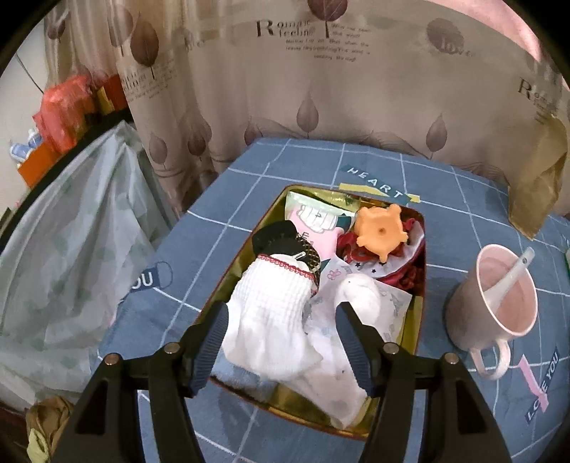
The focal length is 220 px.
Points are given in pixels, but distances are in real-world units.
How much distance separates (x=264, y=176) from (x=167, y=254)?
209mm

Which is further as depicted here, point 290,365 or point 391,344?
point 290,365

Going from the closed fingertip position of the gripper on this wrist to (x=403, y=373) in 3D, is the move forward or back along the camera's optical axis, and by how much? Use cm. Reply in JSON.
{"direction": "back", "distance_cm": 7.3}

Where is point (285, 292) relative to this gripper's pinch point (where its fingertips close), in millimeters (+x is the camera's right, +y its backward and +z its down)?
(3, -20, -1)

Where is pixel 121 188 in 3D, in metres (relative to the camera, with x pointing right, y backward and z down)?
(-0.463, -0.496, -0.164)

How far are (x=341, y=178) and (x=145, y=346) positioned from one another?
37.8cm

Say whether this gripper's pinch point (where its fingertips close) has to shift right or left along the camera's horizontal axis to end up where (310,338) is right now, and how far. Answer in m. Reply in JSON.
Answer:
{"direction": "right", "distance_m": 0.024}

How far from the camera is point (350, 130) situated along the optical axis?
15.80 inches

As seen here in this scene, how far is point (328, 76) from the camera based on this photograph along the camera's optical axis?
12.60 inches

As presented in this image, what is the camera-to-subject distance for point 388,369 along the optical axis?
0.06 metres

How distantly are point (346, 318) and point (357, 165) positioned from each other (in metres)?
0.34

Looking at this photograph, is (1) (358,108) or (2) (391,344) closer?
(2) (391,344)

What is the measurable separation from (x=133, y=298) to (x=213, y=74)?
0.45 m

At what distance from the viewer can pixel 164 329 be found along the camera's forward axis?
0.21 m

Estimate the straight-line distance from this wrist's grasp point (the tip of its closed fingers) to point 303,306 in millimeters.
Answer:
28

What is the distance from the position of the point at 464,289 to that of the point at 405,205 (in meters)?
0.18

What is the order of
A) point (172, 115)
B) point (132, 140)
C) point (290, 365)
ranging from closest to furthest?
point (290, 365) → point (172, 115) → point (132, 140)

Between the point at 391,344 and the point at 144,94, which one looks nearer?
the point at 391,344

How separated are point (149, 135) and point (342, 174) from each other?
454 mm

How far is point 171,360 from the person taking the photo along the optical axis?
0.07m

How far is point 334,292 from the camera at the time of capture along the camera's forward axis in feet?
0.58

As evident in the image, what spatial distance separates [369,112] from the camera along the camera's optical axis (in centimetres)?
35.5

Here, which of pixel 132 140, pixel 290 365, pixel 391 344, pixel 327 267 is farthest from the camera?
pixel 132 140

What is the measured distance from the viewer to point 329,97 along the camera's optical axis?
35.8 cm

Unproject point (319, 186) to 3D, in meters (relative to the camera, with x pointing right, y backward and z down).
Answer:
(0.061, -0.341, -0.095)

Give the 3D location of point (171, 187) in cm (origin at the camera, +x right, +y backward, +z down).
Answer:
(-31.4, -55.3, -16.5)

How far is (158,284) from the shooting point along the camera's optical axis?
0.25 m
